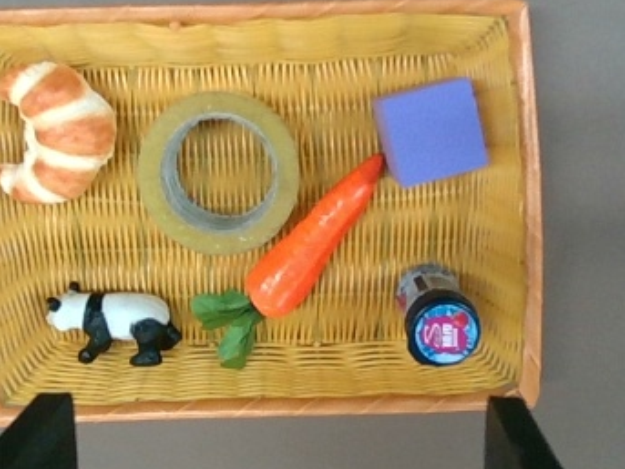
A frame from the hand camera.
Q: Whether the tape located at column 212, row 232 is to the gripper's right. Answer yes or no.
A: No.
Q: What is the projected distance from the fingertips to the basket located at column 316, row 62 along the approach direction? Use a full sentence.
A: To be level with the basket located at column 316, row 62, the gripper must still advance 36.9 cm.
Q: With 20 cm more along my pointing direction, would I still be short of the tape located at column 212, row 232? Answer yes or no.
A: Yes.
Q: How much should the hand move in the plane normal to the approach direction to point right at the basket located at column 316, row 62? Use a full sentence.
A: The alignment correction needed for the basket located at column 316, row 62 in the gripper's own frame is 0.3 cm to the right and 11.1 cm up.
